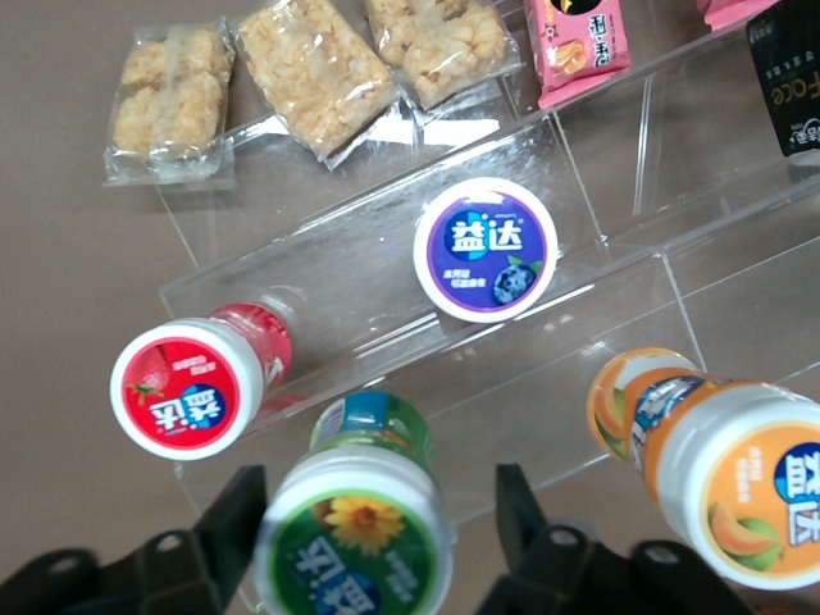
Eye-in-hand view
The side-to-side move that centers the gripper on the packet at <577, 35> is 10.0 centimetres to the right.
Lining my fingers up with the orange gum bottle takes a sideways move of 9.3 centimetres to the right.
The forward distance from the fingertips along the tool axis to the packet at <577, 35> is 14.6 centimetres.
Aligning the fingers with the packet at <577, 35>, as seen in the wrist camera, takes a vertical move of 19.0 centimetres up.
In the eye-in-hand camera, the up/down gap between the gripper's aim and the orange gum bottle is 1.8 centimetres up.
